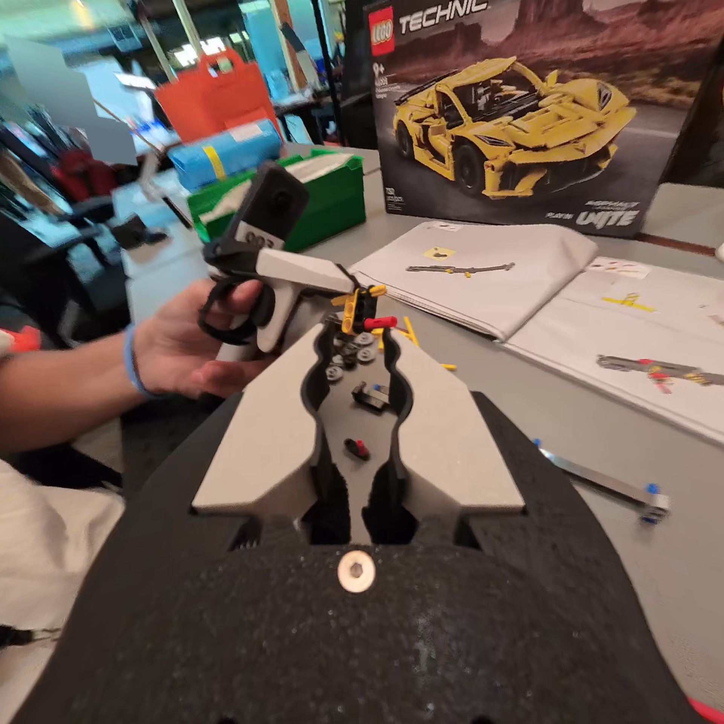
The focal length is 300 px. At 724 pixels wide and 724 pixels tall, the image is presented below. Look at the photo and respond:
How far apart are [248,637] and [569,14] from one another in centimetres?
50.4

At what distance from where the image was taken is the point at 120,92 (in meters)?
3.28

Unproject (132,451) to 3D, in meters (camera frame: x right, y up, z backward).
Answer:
(-0.206, -0.081, -0.274)

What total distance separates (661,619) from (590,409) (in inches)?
4.98

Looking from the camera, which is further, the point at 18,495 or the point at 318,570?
the point at 18,495

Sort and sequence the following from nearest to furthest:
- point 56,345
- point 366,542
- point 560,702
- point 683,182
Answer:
point 560,702 → point 366,542 → point 56,345 → point 683,182

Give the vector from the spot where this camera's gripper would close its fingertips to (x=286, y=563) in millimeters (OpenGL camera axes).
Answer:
(-12, -49, 102)

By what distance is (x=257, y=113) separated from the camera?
117.2 centimetres

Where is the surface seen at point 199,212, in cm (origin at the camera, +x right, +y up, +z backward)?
(-32.0, 29.4, -60.0)

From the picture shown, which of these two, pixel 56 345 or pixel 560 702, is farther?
pixel 56 345

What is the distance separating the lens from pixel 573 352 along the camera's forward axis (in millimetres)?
269

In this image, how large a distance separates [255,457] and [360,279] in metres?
0.39

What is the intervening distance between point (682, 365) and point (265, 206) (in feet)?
1.17

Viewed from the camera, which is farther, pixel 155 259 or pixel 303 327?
pixel 155 259

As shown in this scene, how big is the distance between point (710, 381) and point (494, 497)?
11.12 inches

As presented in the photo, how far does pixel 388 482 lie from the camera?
0.23 m

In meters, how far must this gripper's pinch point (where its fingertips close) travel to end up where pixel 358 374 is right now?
0.16

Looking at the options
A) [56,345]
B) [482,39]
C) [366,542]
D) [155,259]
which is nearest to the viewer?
[366,542]

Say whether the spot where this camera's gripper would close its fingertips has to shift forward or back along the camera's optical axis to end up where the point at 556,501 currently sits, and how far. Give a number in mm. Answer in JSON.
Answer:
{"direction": "back", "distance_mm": 89}

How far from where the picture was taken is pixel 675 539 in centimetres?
17.0

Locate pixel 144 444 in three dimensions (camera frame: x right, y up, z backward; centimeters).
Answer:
(-19.9, -7.5, -27.7)

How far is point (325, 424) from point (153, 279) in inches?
21.48

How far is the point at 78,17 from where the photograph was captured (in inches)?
157.57

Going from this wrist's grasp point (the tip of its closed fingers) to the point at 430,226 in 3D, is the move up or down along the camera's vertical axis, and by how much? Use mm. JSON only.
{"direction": "up", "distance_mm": 212}

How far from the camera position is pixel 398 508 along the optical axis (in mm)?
210

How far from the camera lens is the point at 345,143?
254.3 cm

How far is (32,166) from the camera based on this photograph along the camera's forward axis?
2.08 metres
